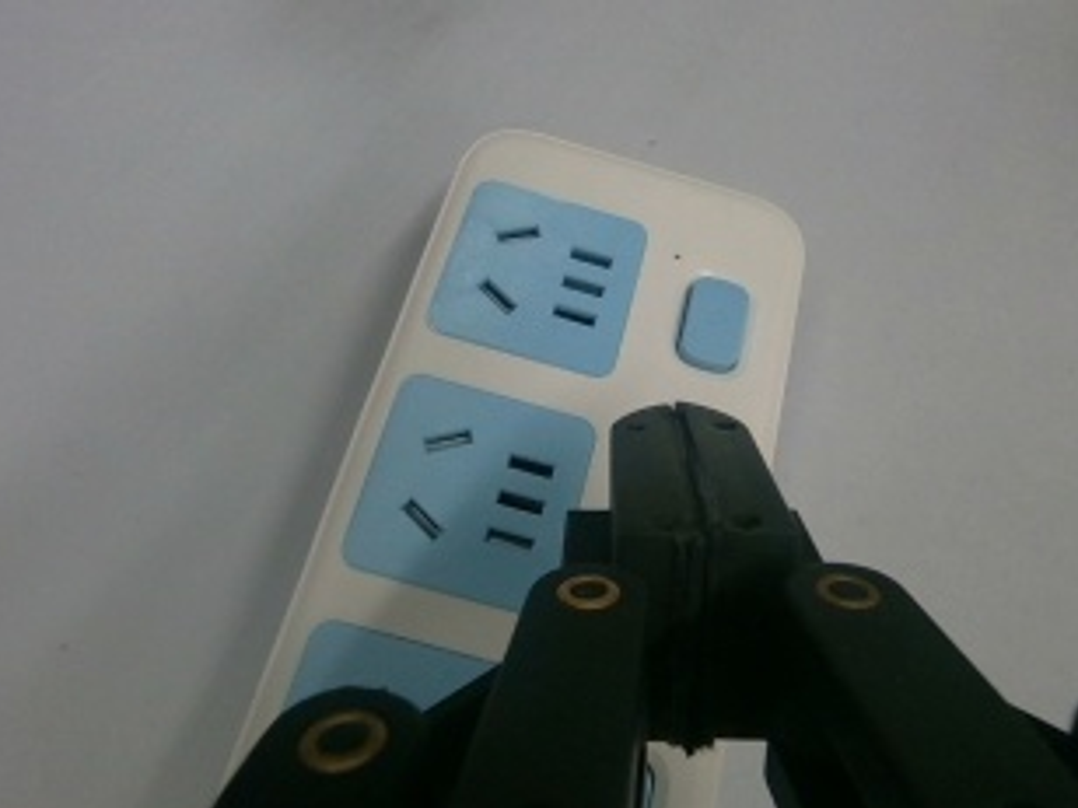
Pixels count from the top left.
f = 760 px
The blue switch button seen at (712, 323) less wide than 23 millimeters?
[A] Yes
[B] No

[A] Yes

